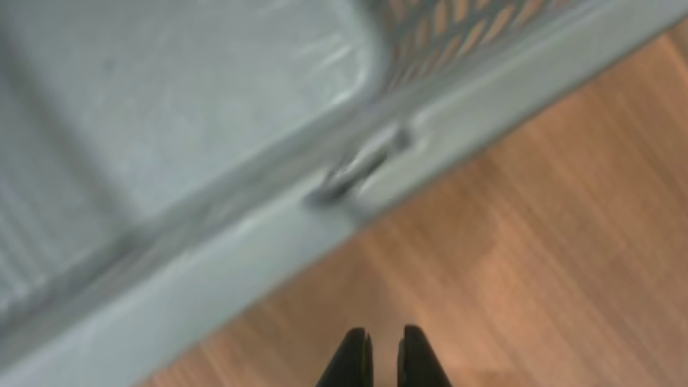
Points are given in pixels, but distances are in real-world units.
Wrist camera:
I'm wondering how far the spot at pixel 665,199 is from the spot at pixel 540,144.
144 mm
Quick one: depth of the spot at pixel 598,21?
142 mm
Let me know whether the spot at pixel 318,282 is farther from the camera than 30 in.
No
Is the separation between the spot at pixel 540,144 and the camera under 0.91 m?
Yes
